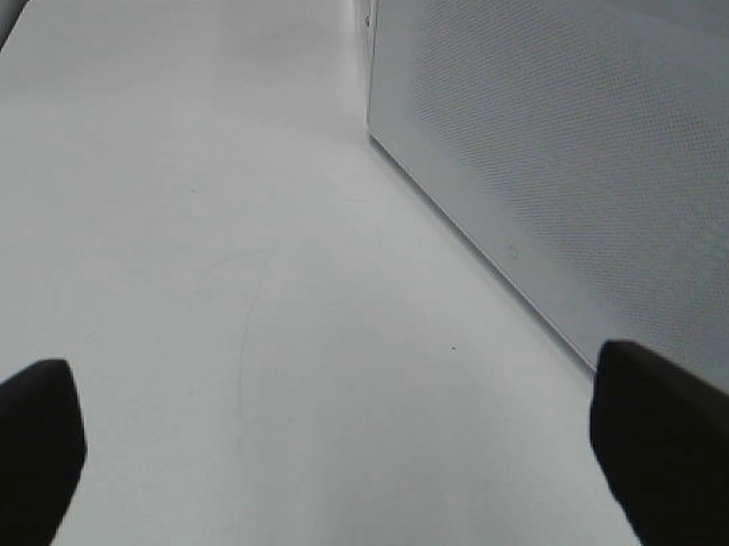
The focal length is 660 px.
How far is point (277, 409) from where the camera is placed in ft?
1.258

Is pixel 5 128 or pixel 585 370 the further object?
pixel 5 128

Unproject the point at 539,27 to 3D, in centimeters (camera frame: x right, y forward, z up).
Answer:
(8.9, 34.0, 12.6)

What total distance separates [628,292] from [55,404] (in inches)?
12.33

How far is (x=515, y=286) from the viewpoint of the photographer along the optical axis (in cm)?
44.9

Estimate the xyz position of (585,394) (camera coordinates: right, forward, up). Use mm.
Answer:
(132, 403, -73)

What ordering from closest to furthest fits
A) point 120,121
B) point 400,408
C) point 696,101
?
point 696,101 < point 400,408 < point 120,121

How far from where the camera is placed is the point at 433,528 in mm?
347

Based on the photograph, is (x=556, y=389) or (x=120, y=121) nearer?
(x=556, y=389)

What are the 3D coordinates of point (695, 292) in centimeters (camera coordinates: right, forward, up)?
(15.5, 31.8, -0.9)

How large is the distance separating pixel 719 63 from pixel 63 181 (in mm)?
433

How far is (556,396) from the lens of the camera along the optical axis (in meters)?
0.401

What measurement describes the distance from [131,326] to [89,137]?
19.8cm

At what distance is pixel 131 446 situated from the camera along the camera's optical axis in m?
0.364

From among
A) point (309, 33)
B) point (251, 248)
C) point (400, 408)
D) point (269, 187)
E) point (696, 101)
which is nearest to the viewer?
point (696, 101)

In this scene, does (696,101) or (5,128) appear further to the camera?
(5,128)

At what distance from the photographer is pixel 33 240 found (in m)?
0.455

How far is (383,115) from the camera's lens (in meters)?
0.511

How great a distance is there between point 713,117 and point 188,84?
0.437 m

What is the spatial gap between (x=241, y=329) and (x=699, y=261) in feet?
0.846

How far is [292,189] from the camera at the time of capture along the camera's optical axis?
1.643 feet

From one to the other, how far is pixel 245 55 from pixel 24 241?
0.272 meters

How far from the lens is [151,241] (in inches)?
18.09
